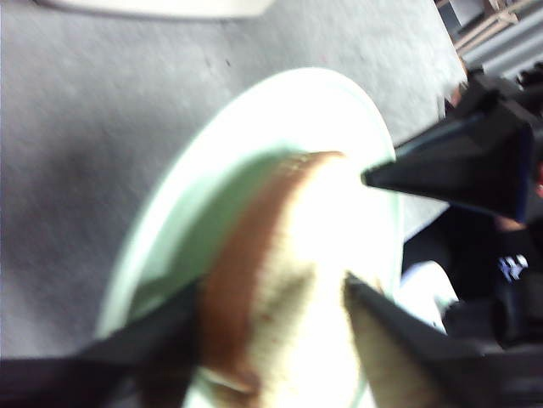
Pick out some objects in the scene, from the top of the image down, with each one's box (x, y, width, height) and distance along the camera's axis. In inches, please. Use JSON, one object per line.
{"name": "light green plate", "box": [98, 68, 305, 269], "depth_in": 4.4}
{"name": "white object", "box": [395, 261, 63, 72], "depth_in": 18.9}

